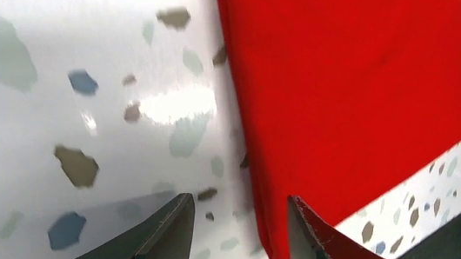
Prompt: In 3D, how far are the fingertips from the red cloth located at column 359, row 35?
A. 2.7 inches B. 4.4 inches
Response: B.

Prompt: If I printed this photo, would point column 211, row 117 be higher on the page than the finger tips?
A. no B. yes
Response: B.

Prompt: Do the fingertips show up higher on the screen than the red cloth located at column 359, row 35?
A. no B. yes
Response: A.

